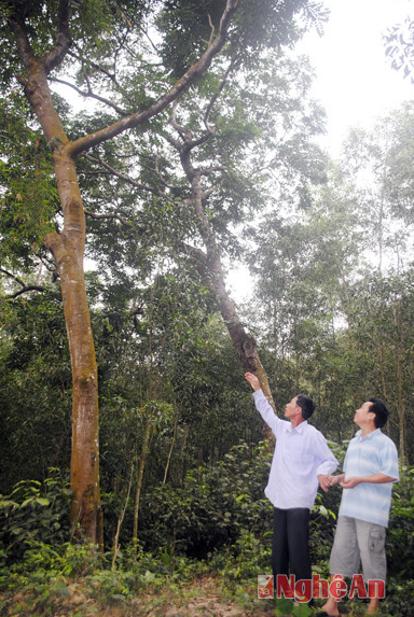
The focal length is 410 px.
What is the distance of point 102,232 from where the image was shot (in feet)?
34.1

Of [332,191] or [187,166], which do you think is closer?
[187,166]

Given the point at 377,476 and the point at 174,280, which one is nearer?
the point at 377,476

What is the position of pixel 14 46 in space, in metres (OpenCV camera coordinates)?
(-3.03, -4.12, 6.39)

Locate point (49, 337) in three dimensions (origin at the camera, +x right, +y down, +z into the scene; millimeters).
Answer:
(-3015, 556, 7724)

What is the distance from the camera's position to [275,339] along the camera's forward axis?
1213 centimetres

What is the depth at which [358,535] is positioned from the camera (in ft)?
8.57

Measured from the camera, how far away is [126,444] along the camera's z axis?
543 centimetres

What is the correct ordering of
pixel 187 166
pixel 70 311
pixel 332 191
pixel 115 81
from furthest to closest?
pixel 332 191 > pixel 187 166 > pixel 115 81 > pixel 70 311

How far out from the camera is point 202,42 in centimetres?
762

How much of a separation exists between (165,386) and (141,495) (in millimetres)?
1634

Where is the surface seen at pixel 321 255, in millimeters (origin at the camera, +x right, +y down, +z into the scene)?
(4015, -1848, 14252)

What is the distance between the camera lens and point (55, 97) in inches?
380

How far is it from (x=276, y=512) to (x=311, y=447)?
1.77ft

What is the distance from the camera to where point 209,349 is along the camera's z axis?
635cm

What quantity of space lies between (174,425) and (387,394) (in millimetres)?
6494

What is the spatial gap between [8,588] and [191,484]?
3634 millimetres

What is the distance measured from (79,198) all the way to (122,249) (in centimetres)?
537

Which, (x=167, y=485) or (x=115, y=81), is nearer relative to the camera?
(x=167, y=485)

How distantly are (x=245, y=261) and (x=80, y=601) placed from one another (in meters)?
11.0

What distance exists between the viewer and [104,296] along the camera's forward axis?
33.6 feet

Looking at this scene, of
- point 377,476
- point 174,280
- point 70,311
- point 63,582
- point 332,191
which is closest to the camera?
point 377,476

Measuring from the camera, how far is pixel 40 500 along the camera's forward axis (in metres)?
3.45
